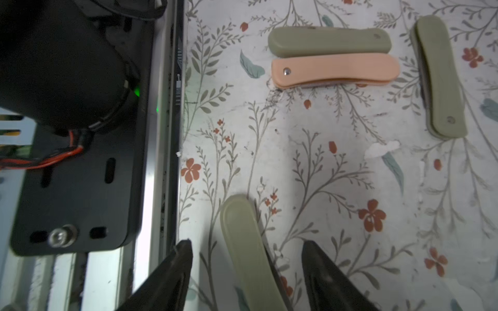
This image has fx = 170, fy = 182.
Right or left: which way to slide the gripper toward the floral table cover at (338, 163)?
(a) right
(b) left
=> (a) right
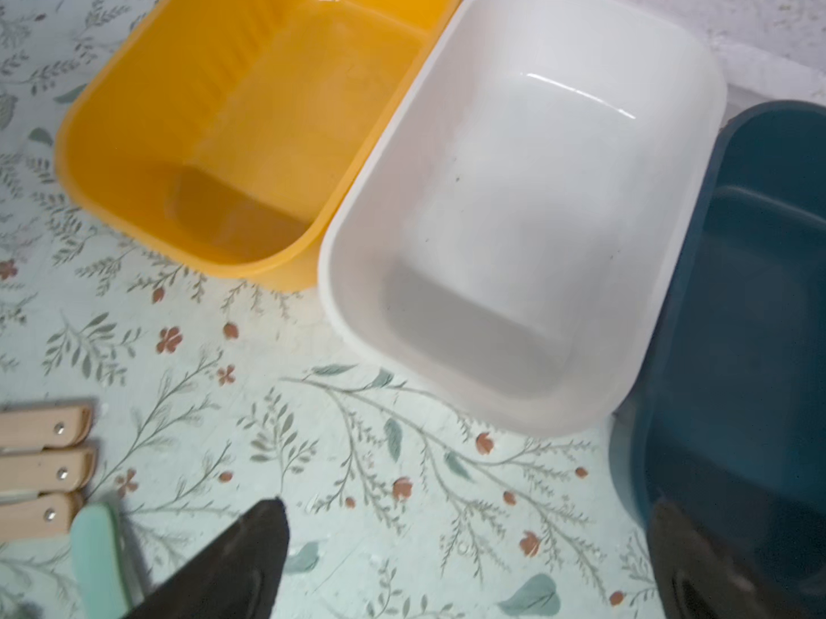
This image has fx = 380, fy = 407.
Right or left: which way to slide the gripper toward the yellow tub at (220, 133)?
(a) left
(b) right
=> (a) left
